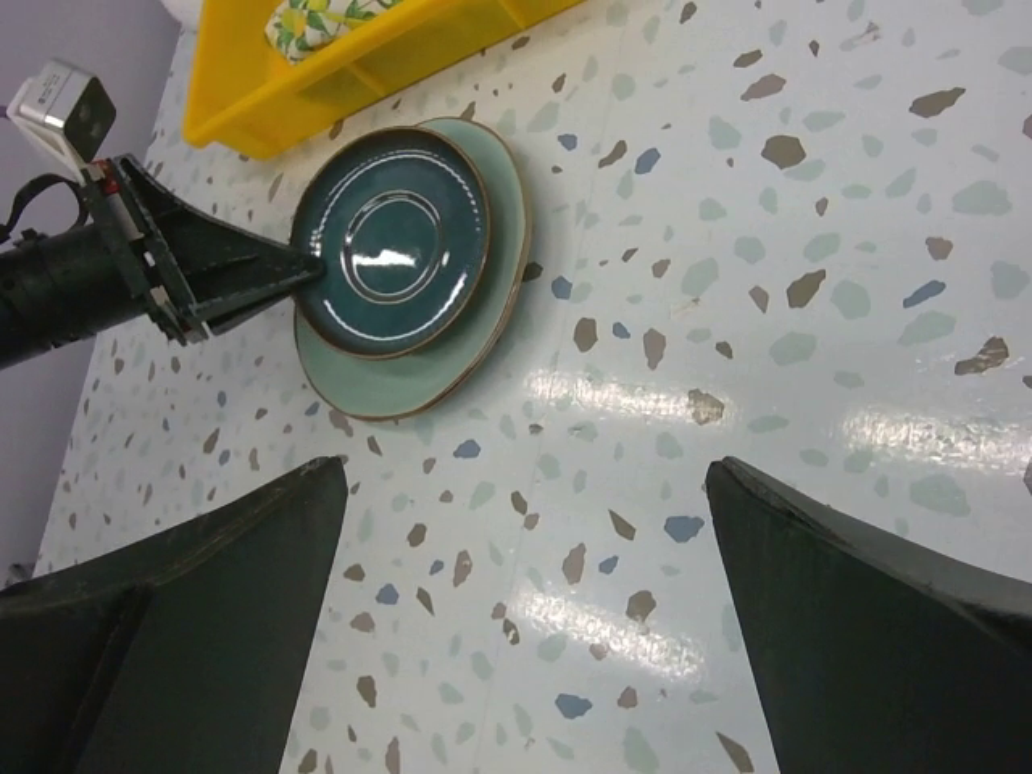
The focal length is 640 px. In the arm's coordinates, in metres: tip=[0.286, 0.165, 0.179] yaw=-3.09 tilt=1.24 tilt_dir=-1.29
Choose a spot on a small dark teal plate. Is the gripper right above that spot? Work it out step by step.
Small dark teal plate: at (395, 241)
Going straight down, the gripper lands at: (736, 525)
Gap right in the image ≈ -0.174 m
Gap up in the image ≈ 0.175 m
Image right, in the arm's axes = (cos(yaw), sin(yaw)) = (cos(-3.09), sin(-3.09)) = (-0.999, -0.052)
Image up, in the arm's axes = (-sin(yaw), cos(yaw)) = (0.052, -0.999)
Move = gap right · image right + gap up · image up = -0.174 · (-0.999, -0.052) + 0.175 · (0.052, -0.999) = (0.183, -0.166) m
Target = tip + move = (0.286, 0.165) + (0.183, -0.166) = (0.469, -0.001) m
Distance to move = √(0.183² + (-0.166)²) = 0.247 m
Lined up (within 0.02 m)? 0.247 ≥ 0.02, so no
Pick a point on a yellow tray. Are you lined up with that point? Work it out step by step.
Yellow tray: at (323, 81)
Going straight down, the gripper lands at: (736, 525)
Gap right in the image ≈ -0.242 m
Gap up in the image ≈ 0.319 m
Image right, in the arm's axes = (cos(yaw), sin(yaw)) = (cos(-3.09), sin(-3.09)) = (-0.999, -0.052)
Image up, in the arm's axes = (-sin(yaw), cos(yaw)) = (0.052, -0.999)
Move = gap right · image right + gap up · image up = -0.242 · (-0.999, -0.052) + 0.319 · (0.052, -0.999) = (0.258, -0.306) m
Target = tip + move = (0.286, 0.165) + (0.258, -0.306) = (0.544, -0.141) m
Distance to move = √(0.258² + (-0.306)²) = 0.400 m
Lined up (within 0.02 m)? 0.400 ≥ 0.02, so no
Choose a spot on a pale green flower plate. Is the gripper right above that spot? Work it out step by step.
Pale green flower plate: at (428, 363)
Going straight down, the gripper lands at: (736, 525)
Gap right in the image ≈ -0.167 m
Gap up in the image ≈ 0.103 m
Image right, in the arm's axes = (cos(yaw), sin(yaw)) = (cos(-3.09), sin(-3.09)) = (-0.999, -0.052)
Image up, in the arm's axes = (-sin(yaw), cos(yaw)) = (0.052, -0.999)
Move = gap right · image right + gap up · image up = -0.167 · (-0.999, -0.052) + 0.103 · (0.052, -0.999) = (0.172, -0.094) m
Target = tip + move = (0.286, 0.165) + (0.172, -0.094) = (0.458, 0.071) m
Distance to move = √(0.172² + (-0.094)²) = 0.196 m
Lined up (within 0.02 m)? 0.196 ≥ 0.02, so no
